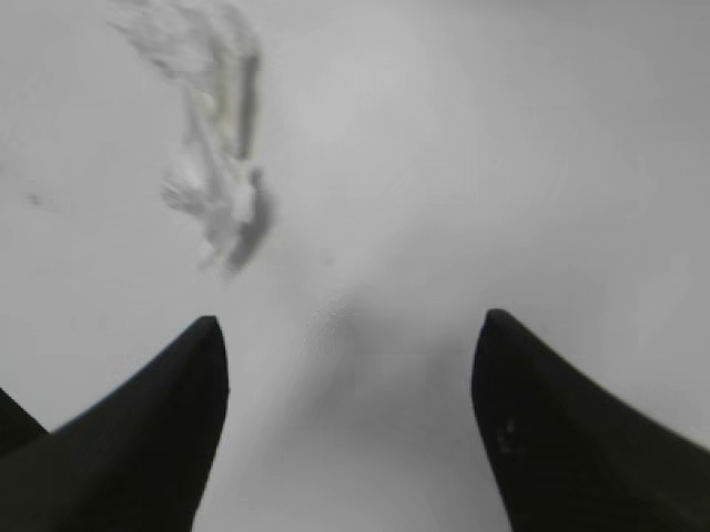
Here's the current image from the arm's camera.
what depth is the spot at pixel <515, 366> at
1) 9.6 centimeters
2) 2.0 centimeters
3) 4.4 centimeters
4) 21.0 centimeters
1) 9.6 centimeters
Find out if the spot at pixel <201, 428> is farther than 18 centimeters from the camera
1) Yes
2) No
2) No
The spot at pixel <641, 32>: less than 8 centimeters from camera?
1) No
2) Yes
1) No
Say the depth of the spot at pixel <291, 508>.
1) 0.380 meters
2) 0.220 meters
2) 0.220 meters
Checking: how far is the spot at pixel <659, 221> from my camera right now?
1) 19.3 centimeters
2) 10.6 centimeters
1) 19.3 centimeters
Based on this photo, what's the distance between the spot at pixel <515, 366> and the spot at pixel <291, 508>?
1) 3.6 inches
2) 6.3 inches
2) 6.3 inches
